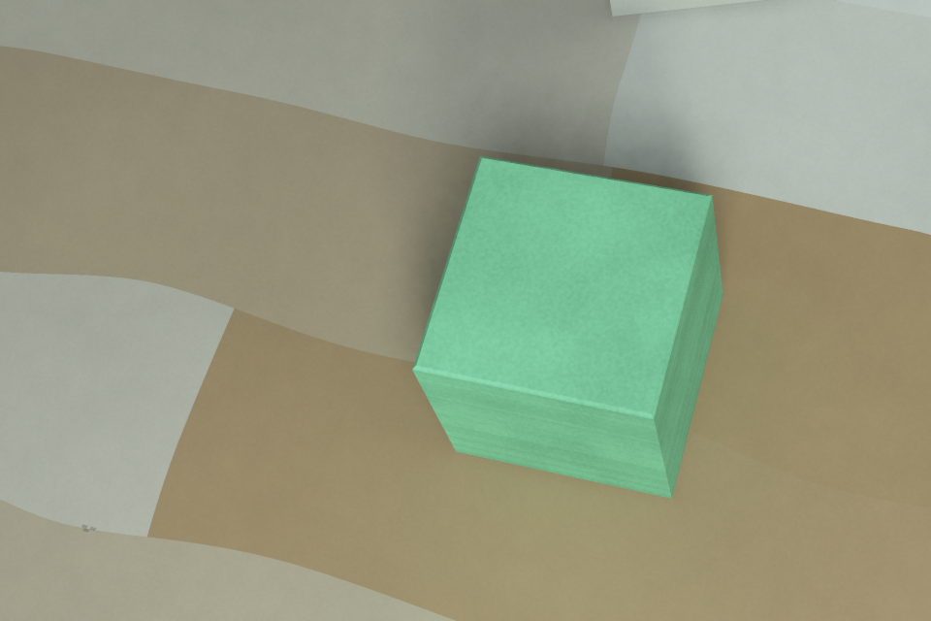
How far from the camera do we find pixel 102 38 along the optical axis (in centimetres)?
43.7

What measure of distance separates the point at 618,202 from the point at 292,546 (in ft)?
0.336

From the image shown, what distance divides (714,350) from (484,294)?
63 millimetres

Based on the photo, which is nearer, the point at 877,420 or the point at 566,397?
the point at 566,397

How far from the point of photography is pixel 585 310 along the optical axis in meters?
0.330

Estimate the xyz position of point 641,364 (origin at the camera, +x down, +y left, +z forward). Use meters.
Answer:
(0.010, -0.032, 0.324)

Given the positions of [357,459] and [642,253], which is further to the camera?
[357,459]

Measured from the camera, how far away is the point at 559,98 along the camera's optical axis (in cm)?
40.6

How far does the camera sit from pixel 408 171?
0.405m

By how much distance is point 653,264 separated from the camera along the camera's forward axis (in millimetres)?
332

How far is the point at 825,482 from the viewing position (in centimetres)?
35.7

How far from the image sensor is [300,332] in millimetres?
393

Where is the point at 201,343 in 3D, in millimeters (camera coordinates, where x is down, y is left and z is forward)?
(7, 60, 396)

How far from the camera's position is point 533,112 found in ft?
1.330

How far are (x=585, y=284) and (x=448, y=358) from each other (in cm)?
2.9

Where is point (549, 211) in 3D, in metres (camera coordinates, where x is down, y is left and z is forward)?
(-0.019, -0.016, 0.340)

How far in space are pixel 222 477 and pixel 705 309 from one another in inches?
4.36

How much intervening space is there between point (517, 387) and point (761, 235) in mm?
84

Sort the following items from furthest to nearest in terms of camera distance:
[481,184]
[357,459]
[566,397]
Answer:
[357,459]
[481,184]
[566,397]

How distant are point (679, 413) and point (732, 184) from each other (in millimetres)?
65

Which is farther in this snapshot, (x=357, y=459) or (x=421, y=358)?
(x=357, y=459)

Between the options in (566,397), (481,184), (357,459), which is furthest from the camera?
(357,459)

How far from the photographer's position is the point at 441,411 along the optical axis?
351 millimetres
